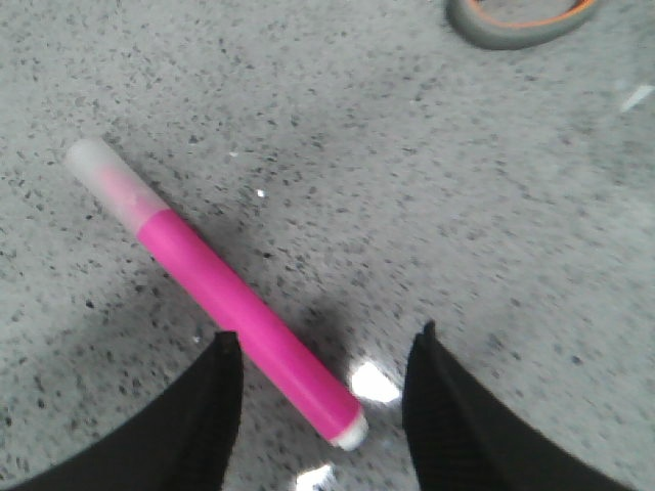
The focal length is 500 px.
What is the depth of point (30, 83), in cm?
18.1
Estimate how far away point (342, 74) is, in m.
0.197
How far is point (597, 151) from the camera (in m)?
0.202
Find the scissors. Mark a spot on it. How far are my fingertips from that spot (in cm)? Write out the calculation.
Where the fingertips would meet: at (326, 368), depth ≈ 11.6 cm
Scissors: at (481, 30), depth ≈ 19.8 cm
Ahead = object depth − fingertip depth = 19.8 − 11.6 = 8.2 cm
Right of the fingertips ≈ 6.0 cm
Down from the fingertips ≈ -10.9 cm
Straight-line distance = √(ahead² + right² + down²) = √(8.2² + 6.0² + (-10.9)²) = 14.9 cm
